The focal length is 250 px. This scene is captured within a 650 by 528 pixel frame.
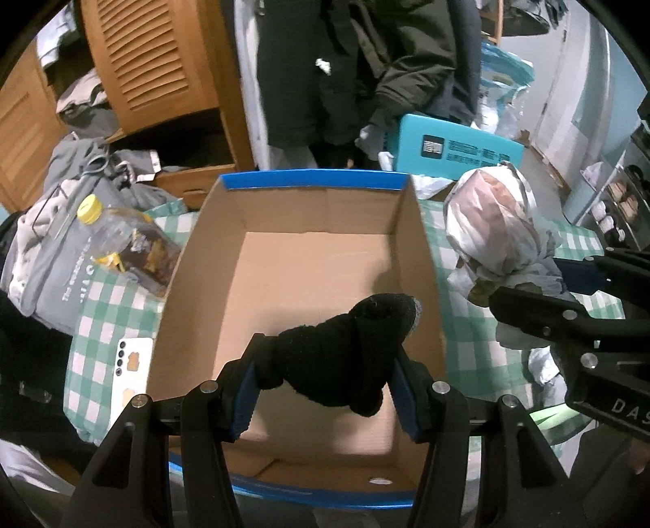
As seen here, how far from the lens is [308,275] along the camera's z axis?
0.318m

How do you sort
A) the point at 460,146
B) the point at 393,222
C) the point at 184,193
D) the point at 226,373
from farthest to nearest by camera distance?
1. the point at 184,193
2. the point at 460,146
3. the point at 393,222
4. the point at 226,373

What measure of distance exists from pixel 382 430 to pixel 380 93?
1.903ft

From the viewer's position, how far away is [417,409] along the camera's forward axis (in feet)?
0.221

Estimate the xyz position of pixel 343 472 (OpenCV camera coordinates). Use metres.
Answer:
(0.018, 0.186, 0.177)

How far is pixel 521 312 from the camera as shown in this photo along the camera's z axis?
8.5 cm

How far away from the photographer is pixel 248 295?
0.309 m

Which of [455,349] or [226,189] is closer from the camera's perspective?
[455,349]

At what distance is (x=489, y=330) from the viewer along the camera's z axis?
273 millimetres

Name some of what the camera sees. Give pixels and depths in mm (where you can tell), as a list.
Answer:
- louvred wooden wardrobe [154,61]
- black sock [345,358]: 94 mm
- bottle [121,240]: 197 mm
- shoe rack [621,195]
- white phone [130,365]: 255 mm
- box [284,276]: 319 mm

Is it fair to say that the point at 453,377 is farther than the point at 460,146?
No

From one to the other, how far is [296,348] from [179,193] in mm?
906

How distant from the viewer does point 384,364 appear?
0.303ft

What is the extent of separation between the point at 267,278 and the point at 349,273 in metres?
0.107

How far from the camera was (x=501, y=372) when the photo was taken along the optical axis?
243 mm

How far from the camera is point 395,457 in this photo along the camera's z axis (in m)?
0.198

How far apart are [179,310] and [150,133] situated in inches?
35.94

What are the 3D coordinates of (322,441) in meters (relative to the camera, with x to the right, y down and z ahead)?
(-0.001, 0.174, 0.217)
